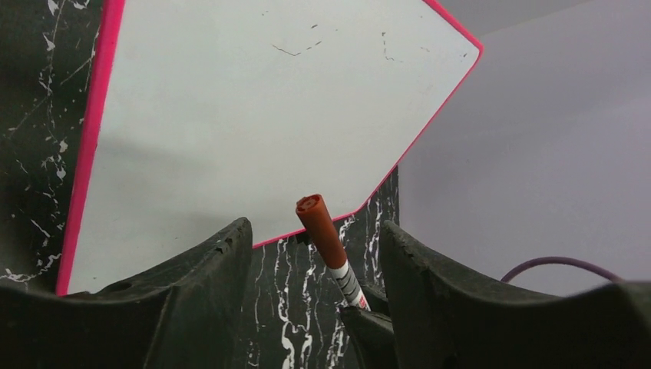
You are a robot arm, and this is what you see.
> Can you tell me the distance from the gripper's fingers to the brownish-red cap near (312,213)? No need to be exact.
The gap from the gripper tips to the brownish-red cap near (312,213) is around 19 mm.
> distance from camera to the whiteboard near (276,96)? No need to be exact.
Along the camera's viewing axis, the whiteboard near (276,96) is 224 mm out.
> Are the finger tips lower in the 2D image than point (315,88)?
Yes.
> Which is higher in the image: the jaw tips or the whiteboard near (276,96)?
In the image, the whiteboard near (276,96) appears higher than the jaw tips.
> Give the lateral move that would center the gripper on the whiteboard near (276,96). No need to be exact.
Laterally, the whiteboard near (276,96) lies away from the gripper tips by 27 mm left.
